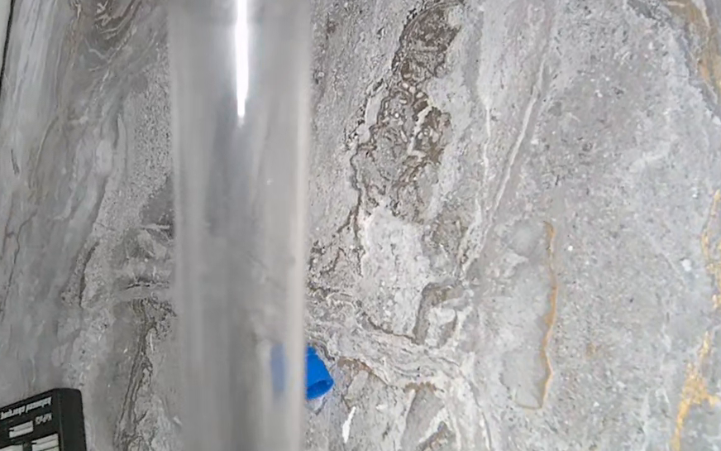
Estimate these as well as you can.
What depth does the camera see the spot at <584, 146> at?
About 245mm
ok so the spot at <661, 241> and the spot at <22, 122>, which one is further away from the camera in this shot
The spot at <22, 122>
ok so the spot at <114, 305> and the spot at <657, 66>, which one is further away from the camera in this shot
The spot at <114, 305>
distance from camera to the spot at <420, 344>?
About 243mm
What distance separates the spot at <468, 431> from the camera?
About 228mm
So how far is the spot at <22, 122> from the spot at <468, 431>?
About 359mm
